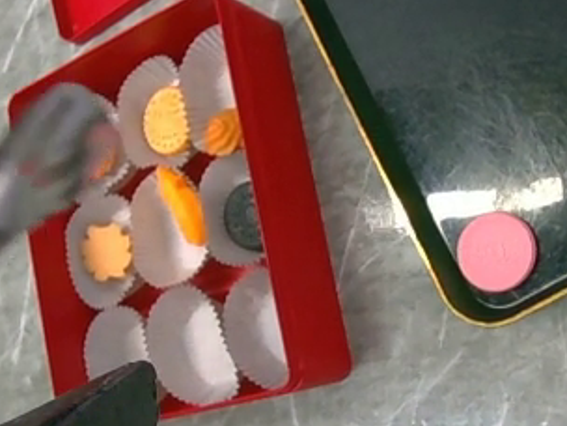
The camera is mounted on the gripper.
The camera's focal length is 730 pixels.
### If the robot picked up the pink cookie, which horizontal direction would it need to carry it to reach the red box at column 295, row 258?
Left

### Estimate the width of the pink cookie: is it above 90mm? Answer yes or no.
No

